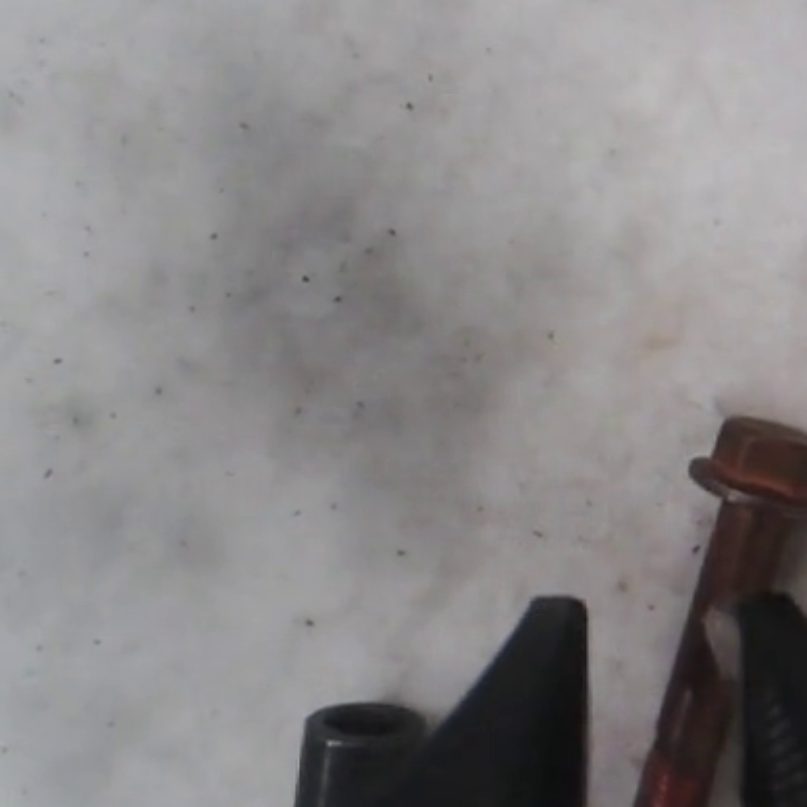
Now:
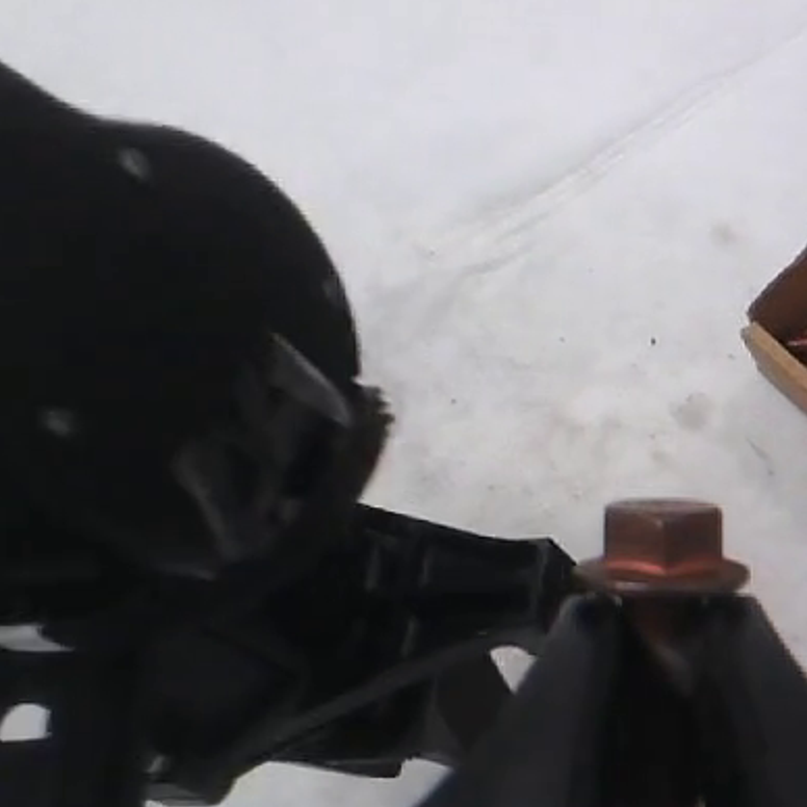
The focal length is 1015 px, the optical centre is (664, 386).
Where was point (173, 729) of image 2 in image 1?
moved
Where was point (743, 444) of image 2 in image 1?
out of view
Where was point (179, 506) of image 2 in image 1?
moved
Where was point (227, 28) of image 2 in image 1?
out of view
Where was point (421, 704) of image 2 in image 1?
moved
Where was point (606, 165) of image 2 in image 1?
out of view
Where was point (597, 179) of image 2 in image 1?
out of view
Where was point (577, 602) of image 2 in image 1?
on the gripper
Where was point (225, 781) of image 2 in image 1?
moved
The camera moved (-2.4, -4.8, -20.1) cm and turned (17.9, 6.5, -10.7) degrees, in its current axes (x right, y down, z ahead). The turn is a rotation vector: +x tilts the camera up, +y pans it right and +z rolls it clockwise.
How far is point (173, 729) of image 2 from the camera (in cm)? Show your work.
In image 1: it moved, so can't triangulate
Depth ≈ 20.7 cm
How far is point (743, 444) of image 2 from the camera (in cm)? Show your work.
In image 1: out of view, so can't triangulate
Depth ≈ 36.5 cm
